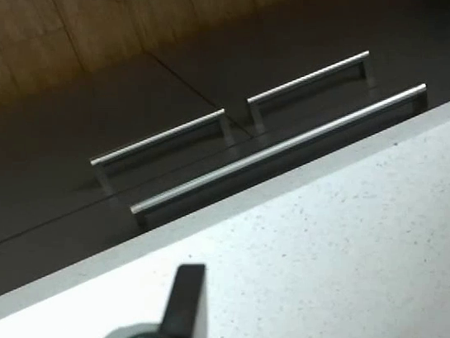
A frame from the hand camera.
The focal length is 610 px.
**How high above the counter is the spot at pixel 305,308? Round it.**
Around 0 cm.

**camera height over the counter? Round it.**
Around 45 cm.

